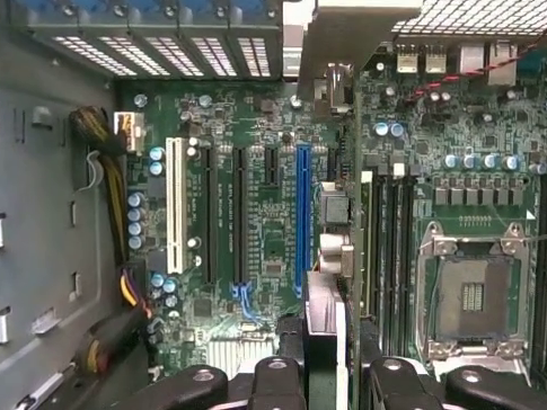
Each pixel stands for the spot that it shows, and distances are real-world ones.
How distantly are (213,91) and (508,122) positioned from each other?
0.20m

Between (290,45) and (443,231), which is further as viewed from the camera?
(443,231)

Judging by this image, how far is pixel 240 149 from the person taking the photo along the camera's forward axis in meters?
0.28

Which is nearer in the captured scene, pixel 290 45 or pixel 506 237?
pixel 290 45

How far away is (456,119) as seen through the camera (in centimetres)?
28.4

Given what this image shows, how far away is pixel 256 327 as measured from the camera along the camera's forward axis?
29.8 cm

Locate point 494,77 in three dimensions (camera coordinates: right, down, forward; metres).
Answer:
(0.131, -0.076, 0.254)

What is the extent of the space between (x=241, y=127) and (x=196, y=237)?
0.08 m

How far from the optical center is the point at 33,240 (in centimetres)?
20.4

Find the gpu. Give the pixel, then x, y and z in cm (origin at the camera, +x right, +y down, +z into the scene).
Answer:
(324, 355), at (1.4, 4.1, 12.2)

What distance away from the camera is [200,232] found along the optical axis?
0.29 meters

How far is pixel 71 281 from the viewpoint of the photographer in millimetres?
241

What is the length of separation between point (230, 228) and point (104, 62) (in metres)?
0.12

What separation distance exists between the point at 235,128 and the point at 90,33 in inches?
4.55

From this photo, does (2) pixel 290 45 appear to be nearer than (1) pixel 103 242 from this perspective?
Yes

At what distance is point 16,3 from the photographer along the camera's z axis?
179 mm

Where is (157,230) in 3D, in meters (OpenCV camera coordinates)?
(-0.076, 0.017, 0.296)

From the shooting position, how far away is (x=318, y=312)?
0.430ft
